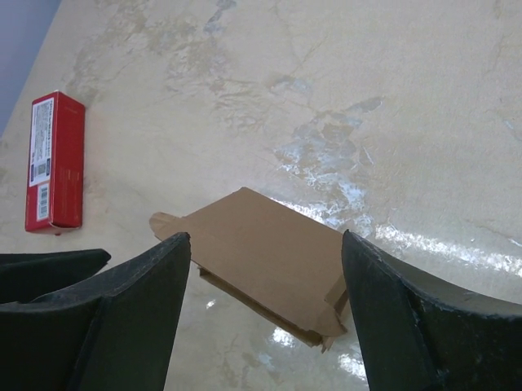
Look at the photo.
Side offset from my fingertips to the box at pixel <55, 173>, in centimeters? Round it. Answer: left 26
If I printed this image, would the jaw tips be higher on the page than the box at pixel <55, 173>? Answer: no
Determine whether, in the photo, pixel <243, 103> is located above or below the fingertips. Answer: above
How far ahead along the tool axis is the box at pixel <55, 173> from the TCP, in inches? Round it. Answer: 8
